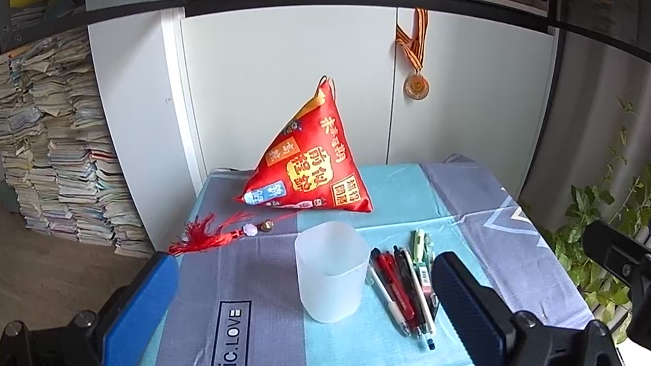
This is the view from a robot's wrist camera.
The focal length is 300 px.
closest between the medal at (415, 87) and the red triangular pillow - the red triangular pillow
the translucent white cup - width - 0.067 m
